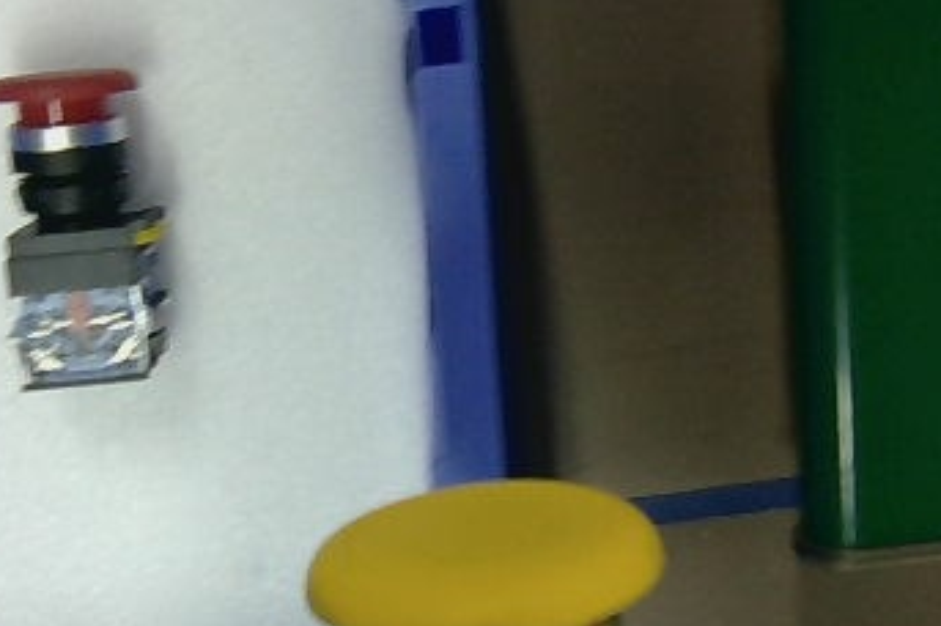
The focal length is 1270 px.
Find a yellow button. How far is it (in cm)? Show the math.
Pixel: (484, 566)
Opposite edges: (311, 568), (659, 568)
Size in the image = 659 - 311 = 348 px
Actual size: about 3.9 cm
Distance from the camera = focal length * actual size / size in the image = 1270 * 3.9 / 348 = 14.2 cm
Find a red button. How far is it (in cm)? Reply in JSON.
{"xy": [56, 94], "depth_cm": 30.8}
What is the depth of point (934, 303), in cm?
31.6
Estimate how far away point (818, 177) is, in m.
0.311
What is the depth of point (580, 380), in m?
0.389
